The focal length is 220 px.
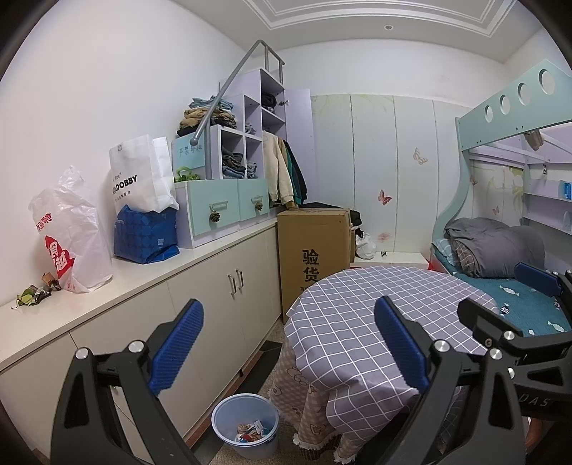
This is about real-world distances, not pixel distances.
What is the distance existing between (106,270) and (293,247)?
1091 millimetres

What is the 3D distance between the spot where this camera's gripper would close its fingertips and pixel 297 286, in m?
1.380

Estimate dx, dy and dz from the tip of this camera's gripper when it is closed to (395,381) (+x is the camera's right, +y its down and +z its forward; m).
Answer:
(0.178, 0.201, 0.142)

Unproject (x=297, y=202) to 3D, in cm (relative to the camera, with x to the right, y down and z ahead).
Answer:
(7.5, -26.4, 162.4)

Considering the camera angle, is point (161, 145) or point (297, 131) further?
point (297, 131)

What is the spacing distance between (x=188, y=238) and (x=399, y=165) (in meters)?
1.763

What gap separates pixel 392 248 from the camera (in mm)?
1881

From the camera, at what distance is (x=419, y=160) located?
1.621 m

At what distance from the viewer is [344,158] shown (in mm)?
1844

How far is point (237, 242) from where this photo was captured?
1040 millimetres

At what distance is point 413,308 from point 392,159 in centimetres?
163.4

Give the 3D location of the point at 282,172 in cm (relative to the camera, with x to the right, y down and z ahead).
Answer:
(-3.3, -47.6, 153.1)

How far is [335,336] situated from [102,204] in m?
1.068

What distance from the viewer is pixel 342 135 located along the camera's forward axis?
1.798 meters

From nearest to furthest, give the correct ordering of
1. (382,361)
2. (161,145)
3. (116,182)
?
(382,361) → (116,182) → (161,145)

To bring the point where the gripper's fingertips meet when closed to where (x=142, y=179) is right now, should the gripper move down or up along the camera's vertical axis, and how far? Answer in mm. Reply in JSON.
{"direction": "up", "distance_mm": 260}

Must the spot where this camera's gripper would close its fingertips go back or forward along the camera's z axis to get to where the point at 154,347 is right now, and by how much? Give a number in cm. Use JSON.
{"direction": "back", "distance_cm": 6.4}

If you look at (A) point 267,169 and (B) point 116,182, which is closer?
(B) point 116,182

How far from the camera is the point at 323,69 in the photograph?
1.689m

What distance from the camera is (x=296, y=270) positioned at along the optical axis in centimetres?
145.1

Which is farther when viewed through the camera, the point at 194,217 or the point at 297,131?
the point at 297,131

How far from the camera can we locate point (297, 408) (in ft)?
1.795

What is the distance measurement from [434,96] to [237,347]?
101.05 inches

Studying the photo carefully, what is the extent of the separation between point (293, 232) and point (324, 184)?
78.2 centimetres

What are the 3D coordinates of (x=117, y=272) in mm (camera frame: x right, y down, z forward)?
(-630, 125, 629)

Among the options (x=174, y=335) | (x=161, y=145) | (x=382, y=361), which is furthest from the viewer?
(x=161, y=145)

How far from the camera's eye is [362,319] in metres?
0.465
